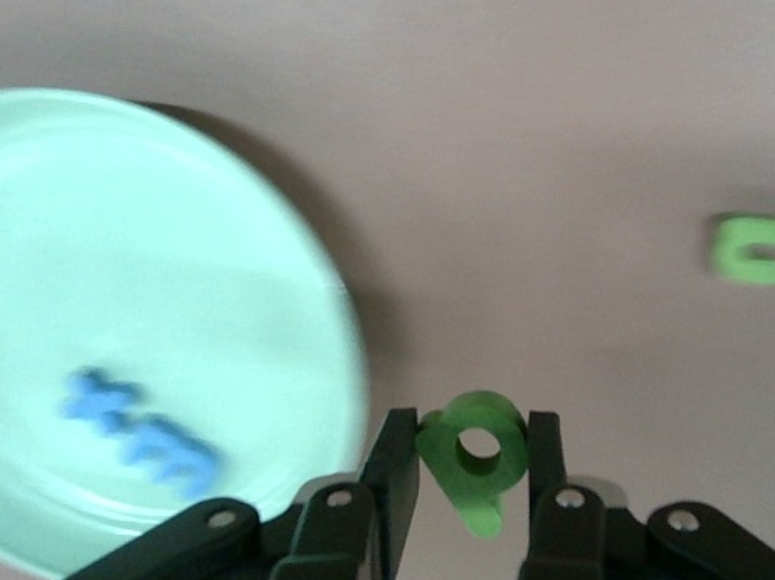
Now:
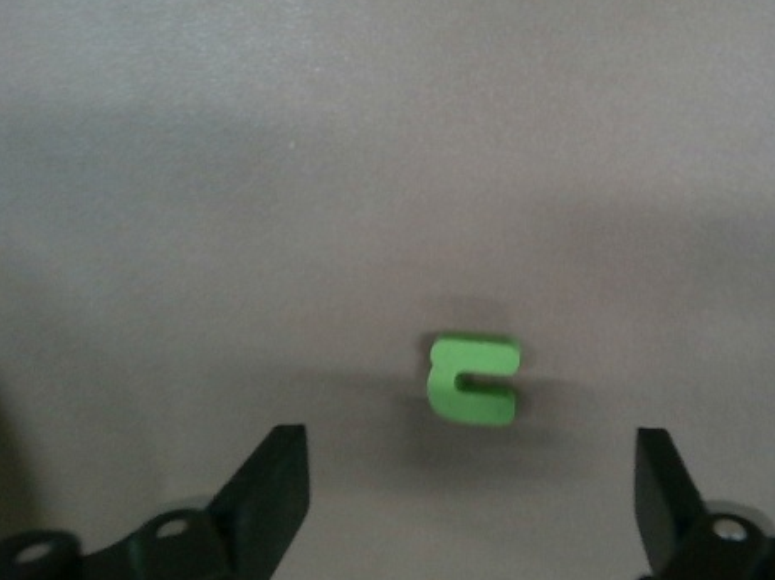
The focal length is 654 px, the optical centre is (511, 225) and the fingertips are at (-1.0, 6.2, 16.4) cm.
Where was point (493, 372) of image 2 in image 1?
[773, 243]
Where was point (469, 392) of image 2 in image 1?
[751, 259]
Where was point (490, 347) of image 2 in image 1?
[773, 223]
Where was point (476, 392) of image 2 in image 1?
[757, 259]
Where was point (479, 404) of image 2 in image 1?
[760, 268]
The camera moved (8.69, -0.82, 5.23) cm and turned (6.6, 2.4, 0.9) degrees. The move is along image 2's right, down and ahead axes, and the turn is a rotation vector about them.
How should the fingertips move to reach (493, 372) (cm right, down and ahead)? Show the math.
Same point in image 1: (773, 243)
Lens distortion: small
Corrected for the turn = (773, 243) rotated by (-6.6, -2.4, -0.9) degrees = (745, 314)
Disparity in x = 745 - 493 = 252 px
Pixels from centre = 745 - 511 = 234 px
Depth = (focal length · move right - pixels from centre · move ahead) / disparity = (654 · 8.69 - 234 · 5.23) / 252 = (5683.26 - 1223.82) / 252 = 4459.44 / 252 = 17.7 cm
Right of the camera = (x - centre x) · depth / focal length = (493 - 511) · 17.7 / 654 = -0.5 cm
Down from the camera = (y - centre y) · depth / focal length = (372 - 225) · 17.7 / 654 = 4.0 cm
From the fingertips = (right, down, depth) - fingertips = (-0.5, 4.0, 17.7) - (-1.0, 6.2, 16.4) = (0.5, -2.2, 1.3) cm
Between the fingers? no
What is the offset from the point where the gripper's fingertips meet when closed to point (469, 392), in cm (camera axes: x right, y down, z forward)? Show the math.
Same point in image 1: (751, 259)
Lens distortion: small
Corrected for the turn = (751, 259) rotated by (-6.6, -2.4, -0.9) degrees = (724, 331)
Disparity in x = 724 - 469 = 255 px
Pixels from centre = 724 - 511 = 213 px
Depth = (focal length · move right - pixels from centre · move ahead) / disparity = (654 · 8.69 - 213 · 5.23) / 255 = (5683.26 - 1113.99) / 255 = 4569.27 / 255 = 17.9 cm
Right of the camera = (x - centre x) · depth / focal length = (469 - 511) · 17.9 / 654 = -1.1 cm
Down from the camera = (y - centre y) · depth / focal length = (392 - 225) · 17.9 / 654 = 4.6 cm
From the fingertips = (right, down, depth) - fingertips = (-1.1, 4.6, 17.9) - (-1.0, 6.2, 16.4) = (-0.1, -1.6, 1.5) cm
Between the fingers? no
